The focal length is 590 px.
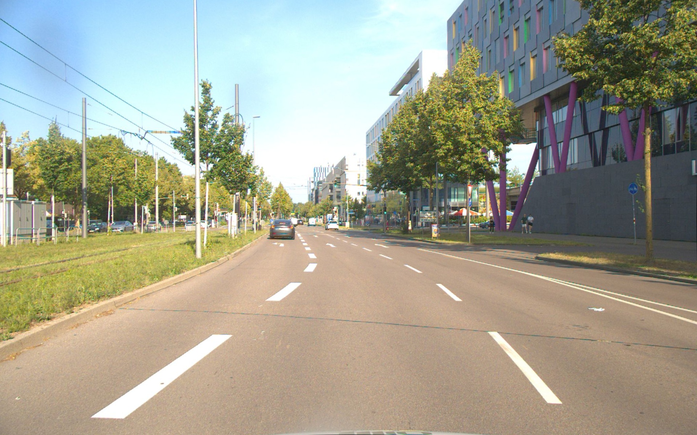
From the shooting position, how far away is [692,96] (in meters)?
19.4

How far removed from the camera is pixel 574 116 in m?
49.6

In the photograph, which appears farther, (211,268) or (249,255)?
(249,255)

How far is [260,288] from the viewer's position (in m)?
11.8

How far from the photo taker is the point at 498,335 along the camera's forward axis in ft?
24.0

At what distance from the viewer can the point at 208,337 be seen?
701 centimetres

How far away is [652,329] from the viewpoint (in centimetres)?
793

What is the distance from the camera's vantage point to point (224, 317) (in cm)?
849

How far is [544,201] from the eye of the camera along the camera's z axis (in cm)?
5203

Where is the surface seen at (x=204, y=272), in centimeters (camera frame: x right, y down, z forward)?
(-383, 142, 1503)

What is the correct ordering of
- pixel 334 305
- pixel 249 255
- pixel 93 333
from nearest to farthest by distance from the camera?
1. pixel 93 333
2. pixel 334 305
3. pixel 249 255

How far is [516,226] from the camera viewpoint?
58602 mm

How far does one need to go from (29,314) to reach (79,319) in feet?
1.93

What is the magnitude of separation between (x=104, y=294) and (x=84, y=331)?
2.44 m

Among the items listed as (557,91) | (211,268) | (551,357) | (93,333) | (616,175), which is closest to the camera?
(551,357)

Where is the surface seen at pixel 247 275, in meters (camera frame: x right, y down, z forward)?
(-2.63, 1.44, 14.43)

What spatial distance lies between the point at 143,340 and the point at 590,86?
18.4 m

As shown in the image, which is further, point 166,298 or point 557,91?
point 557,91

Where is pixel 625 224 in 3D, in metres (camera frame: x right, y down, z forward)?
(18.30, 0.65, 39.56)

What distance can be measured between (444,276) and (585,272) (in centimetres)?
415

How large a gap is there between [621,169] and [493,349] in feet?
123

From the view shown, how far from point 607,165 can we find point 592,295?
3335 cm

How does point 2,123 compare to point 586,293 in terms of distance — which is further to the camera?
point 2,123
